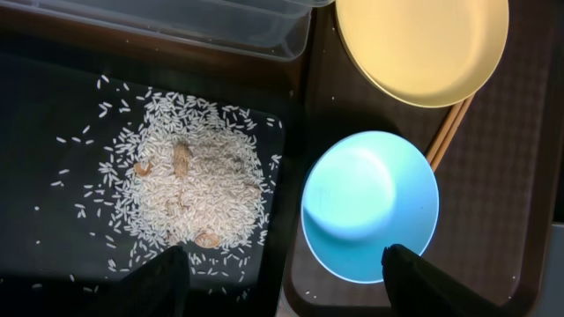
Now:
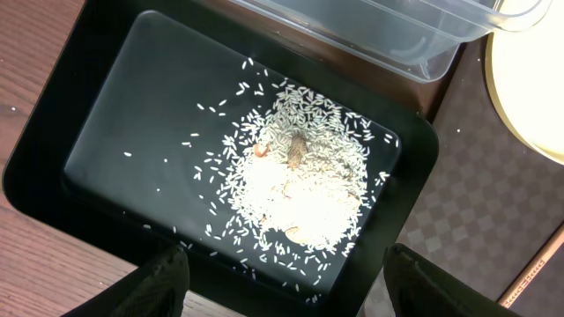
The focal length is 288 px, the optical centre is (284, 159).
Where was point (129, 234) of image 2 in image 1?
[14, 302]
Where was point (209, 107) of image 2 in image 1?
[72, 138]
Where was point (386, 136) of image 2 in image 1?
[268, 120]
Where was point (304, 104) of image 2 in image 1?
[177, 109]
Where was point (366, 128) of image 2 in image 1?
[246, 117]
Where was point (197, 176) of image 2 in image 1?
[81, 214]
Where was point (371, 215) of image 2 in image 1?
[275, 198]
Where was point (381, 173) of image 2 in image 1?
[273, 157]
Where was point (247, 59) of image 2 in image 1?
[100, 77]
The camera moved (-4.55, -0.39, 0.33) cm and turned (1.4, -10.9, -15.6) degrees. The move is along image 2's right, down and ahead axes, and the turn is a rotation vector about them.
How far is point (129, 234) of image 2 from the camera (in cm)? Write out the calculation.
In image 1: (14, 302)
Lens distortion: small
With the camera's turn undone = (14, 302) rotated by (-1.4, 10.9, 15.6) degrees = (76, 228)
Disparity in x = 76 - 129 = -53 px
Pixels from centre = 76 - 284 = -208 px
Depth = (focal length * move right - pixels from centre * move ahead) / disparity = (288 * (-4.55) - (-208) * 0.33) / (-53) = (-1310.4 - (-68.64)) / (-53) = -1241.76 / (-53) = 23.4 cm
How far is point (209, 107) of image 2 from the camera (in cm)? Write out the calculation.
In image 1: (72, 138)
Lens distortion: small
With the camera's turn undone = (72, 138) rotated by (-1.4, 10.9, 15.6) degrees = (157, 104)
Disparity in x = 157 - 209 = -52 px
Pixels from centre = 157 - 284 = -127 px
Depth = (focal length * move right - pixels from centre * move ahead) / disparity = (288 * (-4.55) - (-127) * 0.33) / (-52) = (-1310.4 - (-41.91)) / (-52) = -1268.49 / (-52) = 24.4 cm
